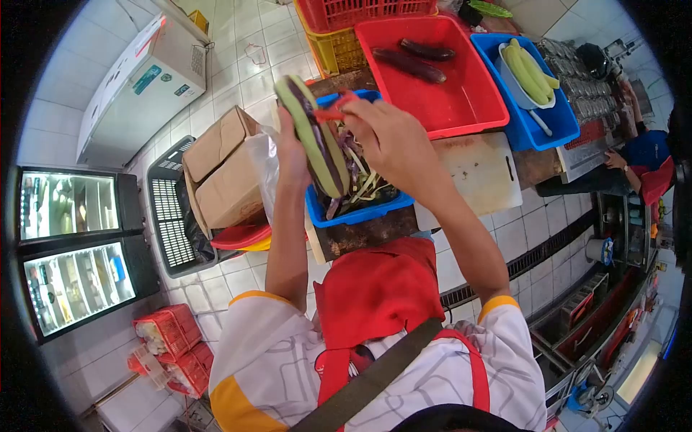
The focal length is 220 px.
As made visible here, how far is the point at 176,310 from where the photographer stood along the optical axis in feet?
5.053

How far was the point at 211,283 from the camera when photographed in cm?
171.6

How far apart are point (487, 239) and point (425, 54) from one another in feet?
1.929

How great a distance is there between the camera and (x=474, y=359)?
20.0 cm

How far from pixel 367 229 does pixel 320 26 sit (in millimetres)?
593

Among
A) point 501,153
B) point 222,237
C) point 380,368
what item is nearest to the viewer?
point 380,368

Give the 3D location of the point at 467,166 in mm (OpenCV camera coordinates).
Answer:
(314, -140, 542)

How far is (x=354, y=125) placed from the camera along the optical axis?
251mm

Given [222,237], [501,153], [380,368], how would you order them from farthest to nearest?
[222,237]
[501,153]
[380,368]

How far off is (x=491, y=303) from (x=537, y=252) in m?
1.814

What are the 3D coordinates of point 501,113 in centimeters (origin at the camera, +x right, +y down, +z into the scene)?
(38.1, -26.5, 43.0)

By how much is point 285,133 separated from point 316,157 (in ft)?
0.189

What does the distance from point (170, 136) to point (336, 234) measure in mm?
2347

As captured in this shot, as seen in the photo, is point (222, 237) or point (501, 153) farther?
point (222, 237)

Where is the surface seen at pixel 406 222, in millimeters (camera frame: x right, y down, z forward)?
(139, 14, 573)

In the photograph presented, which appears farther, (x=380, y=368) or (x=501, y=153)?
(x=501, y=153)

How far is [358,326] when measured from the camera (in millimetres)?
243

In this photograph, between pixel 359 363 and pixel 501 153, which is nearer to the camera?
pixel 359 363

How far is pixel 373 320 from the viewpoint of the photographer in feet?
0.831

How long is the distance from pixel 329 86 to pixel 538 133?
72.3cm

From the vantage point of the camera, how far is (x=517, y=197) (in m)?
0.542

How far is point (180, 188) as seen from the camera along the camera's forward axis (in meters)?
1.015

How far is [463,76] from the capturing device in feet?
1.701
